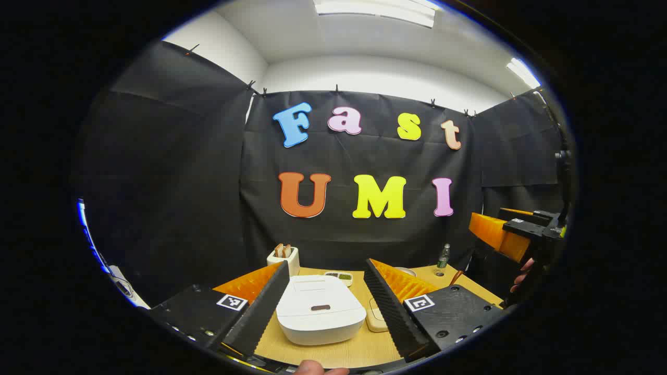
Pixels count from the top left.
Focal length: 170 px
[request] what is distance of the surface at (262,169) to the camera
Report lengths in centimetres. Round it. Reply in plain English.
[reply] The surface at (262,169) has a depth from the camera of 96 centimetres.
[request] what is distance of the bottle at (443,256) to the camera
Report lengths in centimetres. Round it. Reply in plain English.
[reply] The bottle at (443,256) has a depth from the camera of 67 centimetres.
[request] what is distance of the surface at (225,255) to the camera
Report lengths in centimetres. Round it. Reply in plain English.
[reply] The surface at (225,255) has a depth from the camera of 73 centimetres.
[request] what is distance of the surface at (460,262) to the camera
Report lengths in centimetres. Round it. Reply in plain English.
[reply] The surface at (460,262) has a depth from the camera of 88 centimetres.
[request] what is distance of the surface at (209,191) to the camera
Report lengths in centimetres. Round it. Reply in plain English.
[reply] The surface at (209,191) has a depth from the camera of 69 centimetres.
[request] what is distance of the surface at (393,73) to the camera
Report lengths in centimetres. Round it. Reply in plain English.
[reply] The surface at (393,73) has a depth from the camera of 105 centimetres.
